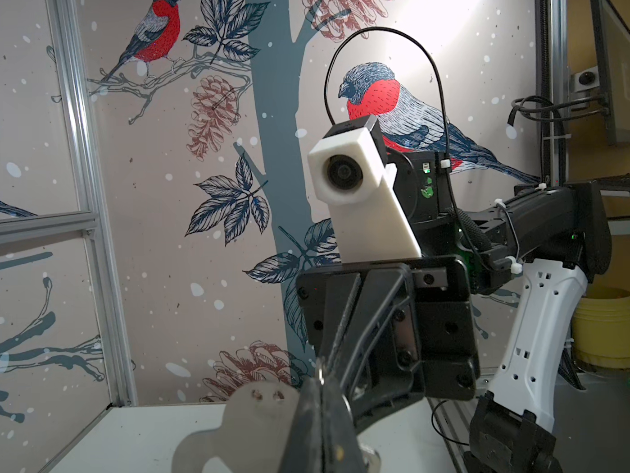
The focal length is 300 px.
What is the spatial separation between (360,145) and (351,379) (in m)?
0.10

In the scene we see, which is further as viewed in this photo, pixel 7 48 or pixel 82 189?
pixel 82 189

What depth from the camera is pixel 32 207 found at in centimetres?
60.0

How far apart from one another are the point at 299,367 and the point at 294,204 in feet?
1.19

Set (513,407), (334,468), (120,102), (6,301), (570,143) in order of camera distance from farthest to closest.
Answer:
(120,102), (570,143), (6,301), (513,407), (334,468)

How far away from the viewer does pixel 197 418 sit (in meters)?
0.67

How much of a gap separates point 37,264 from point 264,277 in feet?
1.45

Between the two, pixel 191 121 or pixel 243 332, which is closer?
pixel 191 121

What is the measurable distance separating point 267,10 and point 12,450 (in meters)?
0.89

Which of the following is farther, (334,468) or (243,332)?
(243,332)

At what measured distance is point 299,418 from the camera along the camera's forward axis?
78 millimetres

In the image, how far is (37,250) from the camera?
1.992 ft

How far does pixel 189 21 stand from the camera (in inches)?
24.54

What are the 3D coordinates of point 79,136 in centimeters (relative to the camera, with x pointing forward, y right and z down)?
(67.8, -52.9, -21.0)

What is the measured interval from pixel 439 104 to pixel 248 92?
403 millimetres

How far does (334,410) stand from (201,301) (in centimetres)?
71.7

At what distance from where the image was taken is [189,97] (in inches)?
25.64

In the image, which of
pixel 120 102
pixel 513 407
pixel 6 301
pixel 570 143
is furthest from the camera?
pixel 120 102

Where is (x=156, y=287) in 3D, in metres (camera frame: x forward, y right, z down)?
(0.741, -0.379, 0.111)

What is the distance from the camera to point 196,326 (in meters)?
0.75

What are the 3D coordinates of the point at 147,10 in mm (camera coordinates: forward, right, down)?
(630, -359, -453)

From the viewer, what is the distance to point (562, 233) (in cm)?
37.5

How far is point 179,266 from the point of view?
724mm
